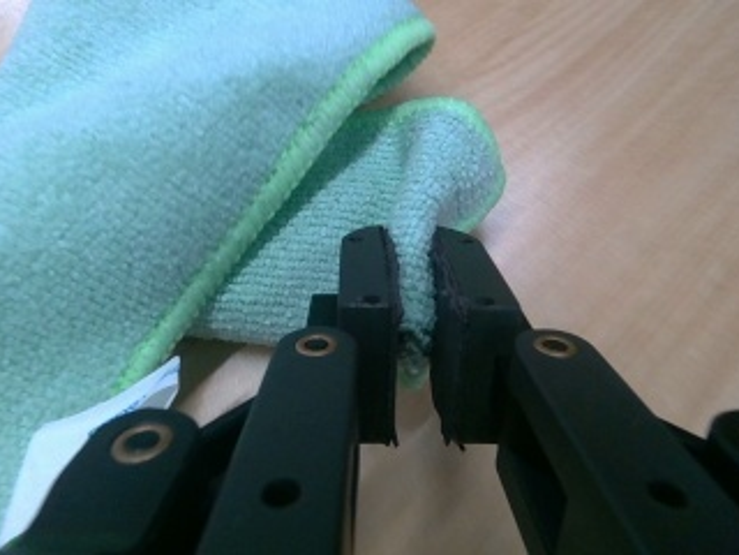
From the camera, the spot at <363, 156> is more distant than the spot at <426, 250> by 2.1 cm.
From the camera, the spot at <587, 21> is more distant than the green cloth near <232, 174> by 6.4 cm.
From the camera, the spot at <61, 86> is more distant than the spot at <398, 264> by 2.1 cm.
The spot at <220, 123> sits 10.9 cm from the camera.
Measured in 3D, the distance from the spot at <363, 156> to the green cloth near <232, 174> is 3.3 cm.
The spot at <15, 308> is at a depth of 9.4 cm.
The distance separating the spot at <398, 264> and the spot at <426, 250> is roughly 0.7 cm.
